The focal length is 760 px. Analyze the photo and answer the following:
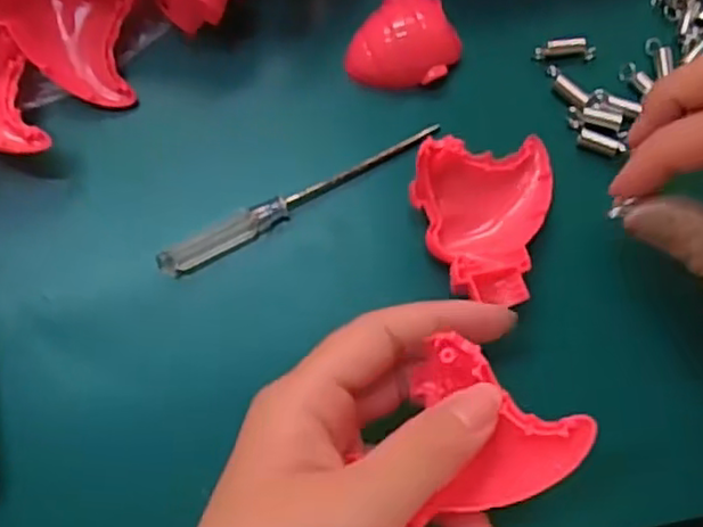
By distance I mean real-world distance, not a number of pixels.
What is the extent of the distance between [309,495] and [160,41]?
0.650 feet

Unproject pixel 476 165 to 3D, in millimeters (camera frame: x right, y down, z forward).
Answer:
(48, -38, 290)

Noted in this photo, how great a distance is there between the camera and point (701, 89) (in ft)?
0.79

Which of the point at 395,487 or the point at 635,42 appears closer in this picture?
the point at 395,487

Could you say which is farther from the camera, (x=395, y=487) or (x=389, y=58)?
(x=389, y=58)

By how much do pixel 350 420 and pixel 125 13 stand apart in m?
0.18

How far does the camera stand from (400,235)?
0.31 metres

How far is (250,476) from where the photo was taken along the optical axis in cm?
21.0

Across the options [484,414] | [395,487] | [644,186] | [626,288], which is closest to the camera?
[395,487]

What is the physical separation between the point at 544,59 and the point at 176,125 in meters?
0.15

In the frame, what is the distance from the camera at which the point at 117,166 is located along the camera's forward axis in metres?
0.31

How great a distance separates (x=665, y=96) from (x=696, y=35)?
0.242 ft

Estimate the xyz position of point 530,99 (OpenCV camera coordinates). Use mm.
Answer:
(72, -66, 306)

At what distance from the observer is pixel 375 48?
299 millimetres

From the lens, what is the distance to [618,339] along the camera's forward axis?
29.5 centimetres

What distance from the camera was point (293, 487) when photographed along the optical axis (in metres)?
0.20

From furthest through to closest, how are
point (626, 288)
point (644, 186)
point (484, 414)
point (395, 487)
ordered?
1. point (626, 288)
2. point (644, 186)
3. point (484, 414)
4. point (395, 487)

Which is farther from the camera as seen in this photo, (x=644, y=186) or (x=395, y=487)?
(x=644, y=186)

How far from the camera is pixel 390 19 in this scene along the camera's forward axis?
30.0 centimetres

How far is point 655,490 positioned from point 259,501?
0.540 feet

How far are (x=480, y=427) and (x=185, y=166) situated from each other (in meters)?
0.17

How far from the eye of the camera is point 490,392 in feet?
0.74

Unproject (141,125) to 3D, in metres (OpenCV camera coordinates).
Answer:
(-0.085, -0.056, 0.308)
